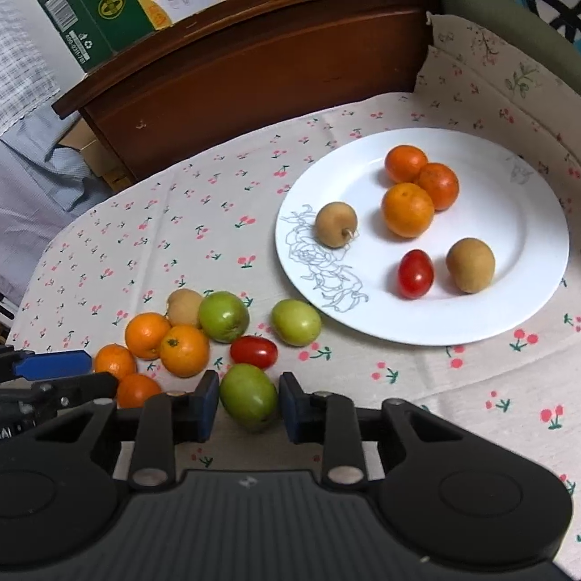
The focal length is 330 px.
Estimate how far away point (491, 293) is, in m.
0.142
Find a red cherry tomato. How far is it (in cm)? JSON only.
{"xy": [257, 351], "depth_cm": 17.8}
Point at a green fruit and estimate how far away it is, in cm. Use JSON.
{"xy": [247, 394], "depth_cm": 13.6}
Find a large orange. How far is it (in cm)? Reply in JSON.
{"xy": [145, 331], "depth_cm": 20.5}
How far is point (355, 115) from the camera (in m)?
0.303
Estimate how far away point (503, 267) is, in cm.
14.9
